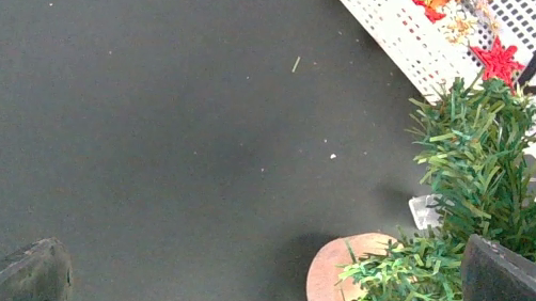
Q: Could you estimate how far the foliage located at (472,136) is from the fingertips of the gripper (meters)?
A: roughly 0.124 meters
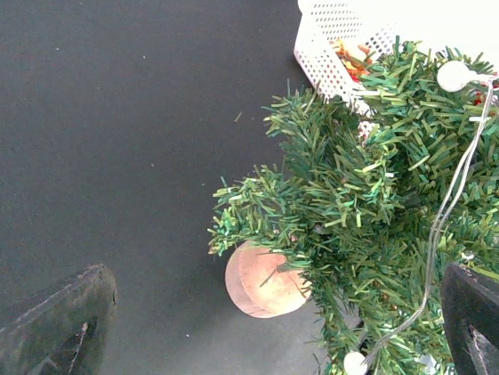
Q: Could you estimate how far the white ball located at (454,74) is from the fingertips of the gripper (meters)?
A: roughly 0.144 meters
